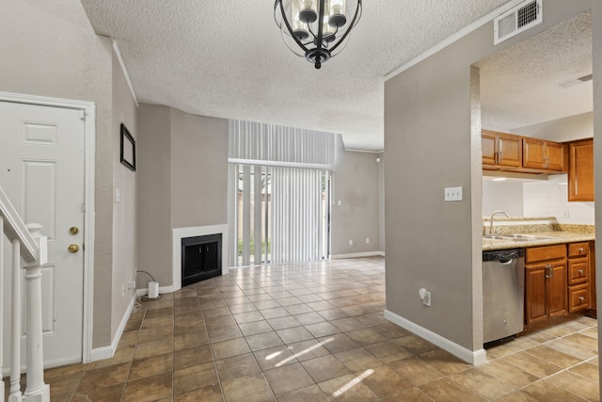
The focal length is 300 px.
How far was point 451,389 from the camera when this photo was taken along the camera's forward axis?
203 cm

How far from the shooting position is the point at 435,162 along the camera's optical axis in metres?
2.66

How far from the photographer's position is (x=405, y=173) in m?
2.99

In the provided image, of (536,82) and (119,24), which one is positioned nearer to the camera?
(119,24)

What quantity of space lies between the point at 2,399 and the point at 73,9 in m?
2.67

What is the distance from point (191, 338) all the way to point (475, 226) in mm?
2692

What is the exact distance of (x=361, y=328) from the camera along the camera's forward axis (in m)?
3.03

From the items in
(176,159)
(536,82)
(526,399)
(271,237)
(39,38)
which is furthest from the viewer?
(271,237)

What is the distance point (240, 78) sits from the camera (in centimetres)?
333

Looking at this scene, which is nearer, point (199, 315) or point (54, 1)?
point (54, 1)

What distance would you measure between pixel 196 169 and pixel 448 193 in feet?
11.9

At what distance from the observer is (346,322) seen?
10.4ft

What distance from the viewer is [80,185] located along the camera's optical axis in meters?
2.38

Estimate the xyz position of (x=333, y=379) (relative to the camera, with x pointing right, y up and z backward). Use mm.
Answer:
(235, -1293, -2137)

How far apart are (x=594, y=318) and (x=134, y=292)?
544 centimetres

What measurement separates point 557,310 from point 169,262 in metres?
4.66

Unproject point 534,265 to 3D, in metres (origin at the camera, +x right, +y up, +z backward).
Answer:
(2.25, -0.62, -2.84)

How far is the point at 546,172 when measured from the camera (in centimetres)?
401

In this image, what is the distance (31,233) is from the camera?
1.43 metres

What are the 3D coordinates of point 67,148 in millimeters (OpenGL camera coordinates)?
(-1862, 420, -2354)

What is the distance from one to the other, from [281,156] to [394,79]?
3.27 metres

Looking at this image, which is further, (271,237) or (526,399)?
(271,237)

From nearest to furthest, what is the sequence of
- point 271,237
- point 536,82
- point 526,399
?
point 526,399, point 536,82, point 271,237
